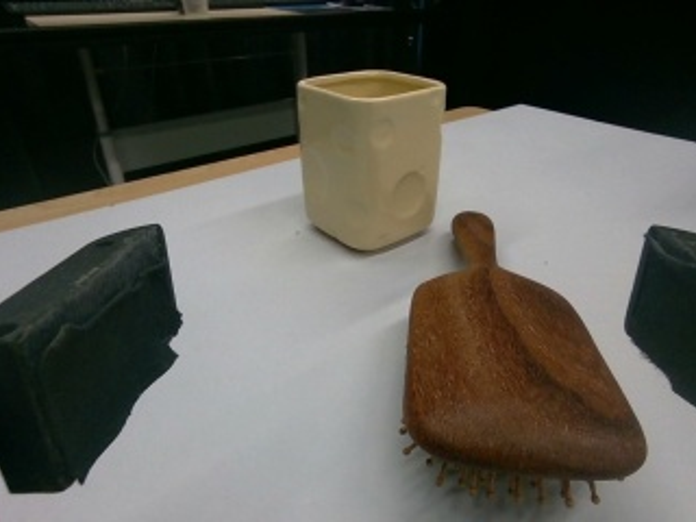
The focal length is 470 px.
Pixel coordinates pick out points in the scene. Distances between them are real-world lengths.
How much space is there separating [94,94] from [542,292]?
1.59 meters

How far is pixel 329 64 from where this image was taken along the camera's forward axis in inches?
74.35

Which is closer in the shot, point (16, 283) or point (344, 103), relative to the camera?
point (344, 103)

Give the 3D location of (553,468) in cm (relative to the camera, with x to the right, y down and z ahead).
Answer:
(6.4, 6.5, 14.4)

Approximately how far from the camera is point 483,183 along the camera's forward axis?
457 millimetres

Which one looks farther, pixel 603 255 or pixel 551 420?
pixel 603 255

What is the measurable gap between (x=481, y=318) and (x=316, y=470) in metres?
0.10

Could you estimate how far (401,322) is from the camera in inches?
10.79

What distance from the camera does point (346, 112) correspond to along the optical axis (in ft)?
0.95

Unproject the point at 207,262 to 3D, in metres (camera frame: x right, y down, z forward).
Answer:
(-0.098, 0.001, 0.336)

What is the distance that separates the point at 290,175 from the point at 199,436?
321 mm

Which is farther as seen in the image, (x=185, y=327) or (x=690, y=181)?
(x=690, y=181)

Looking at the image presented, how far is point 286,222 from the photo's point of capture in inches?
15.33

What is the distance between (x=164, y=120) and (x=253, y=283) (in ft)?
5.37

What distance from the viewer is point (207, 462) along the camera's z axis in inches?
7.80

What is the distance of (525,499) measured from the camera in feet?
0.59

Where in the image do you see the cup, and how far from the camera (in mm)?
(370,155), 296 mm

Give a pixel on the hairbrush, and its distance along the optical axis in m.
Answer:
(512,368), 0.172 m

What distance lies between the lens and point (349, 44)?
6.289ft
